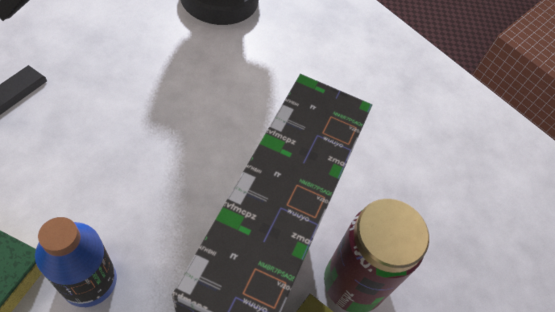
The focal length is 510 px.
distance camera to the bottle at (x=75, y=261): 44.3 cm
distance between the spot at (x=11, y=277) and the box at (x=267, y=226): 33.2 cm
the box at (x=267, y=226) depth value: 29.2 cm
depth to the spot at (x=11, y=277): 49.9 cm
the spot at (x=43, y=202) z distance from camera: 57.6 cm
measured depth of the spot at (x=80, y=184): 59.2 cm
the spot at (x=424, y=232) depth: 44.3 cm
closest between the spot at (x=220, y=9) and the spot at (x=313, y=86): the spot at (x=313, y=86)
